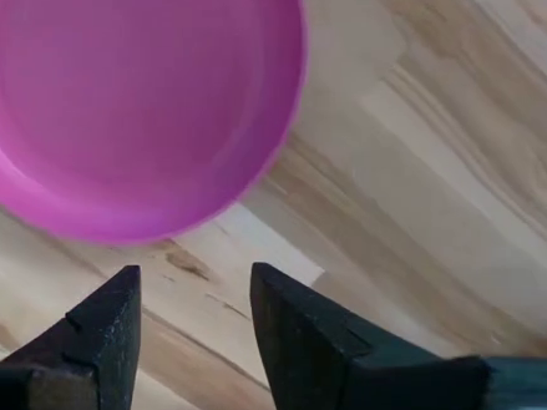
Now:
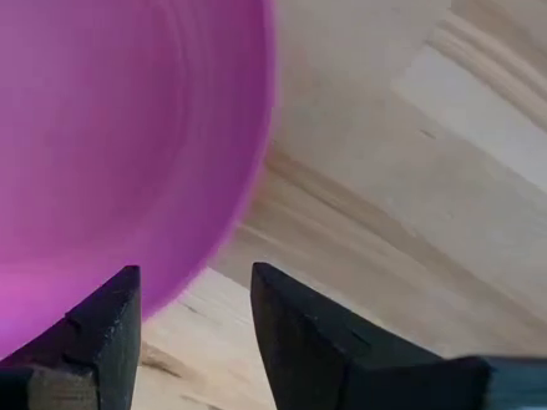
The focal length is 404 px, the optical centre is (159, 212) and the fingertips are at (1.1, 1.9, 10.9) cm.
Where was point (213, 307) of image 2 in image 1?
[237, 230]
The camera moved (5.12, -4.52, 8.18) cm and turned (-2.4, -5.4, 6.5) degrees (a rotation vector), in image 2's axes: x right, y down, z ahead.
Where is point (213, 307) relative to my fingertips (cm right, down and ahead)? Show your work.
Same point in image 1: (237, 230)
Lens distortion: small
Corrected for the turn = (237, 230) rotated by (2.4, 5.4, -6.5) degrees = (278, 202)
Disparity in y = 202 - 307 = -105 px
Pixels from centre = 202 - 212 = -10 px
Depth = (focal length · move down - pixels from centre · move ahead) / disparity = (404 · (-4.52) - (-10) · 8.18) / (-105) = (-1826.08 - (-81.8)) / (-105) = -1744.28 / (-105) = 16.6 cm
Right of the camera = (x - centre x) · depth / focal length = (213 - 159) · 16.6 / 404 = 2.2 cm
Down from the camera = (y - centre y) · depth / focal length = (307 - 212) · 16.6 / 404 = 3.9 cm
From the fingertips = (right, down, depth) - fingertips = (2.2, 3.9, 16.6) - (1.1, 1.9, 10.9) = (1.1, 2.0, 5.7) cm
Between the fingers? no
